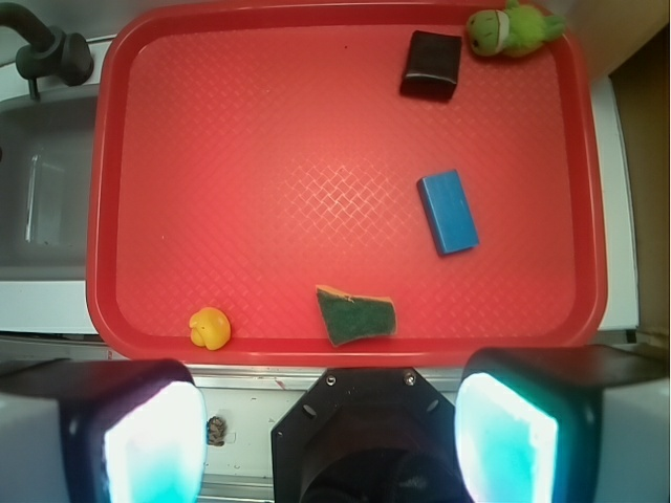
right or left: where does the yellow duck have to go to get to the grey faucet? left
To bring the yellow duck to the yellow sponge, is the motion to the right or to the left in the image? right
Relative to the blue block at x=449, y=212, how far left/right, up/down and forward/back is the yellow sponge at x=358, y=314, using the camera's directions? Give it in cm. Round it. Count right and up and forward as positive. -7, -8, -1
Moving the green plush toy horizontally to reach the grey faucet: right or left? left
Seen in the photo, is the grey faucet positioned left or right of the red tray at x=587, y=210? left
Is the yellow duck too wide for the robot's fingers, which open to 2 cm? yes
Taking the black block at x=431, y=65 as the fixed target, in which direction, right or left, must the red tray at x=587, y=210 travel within the frame? left
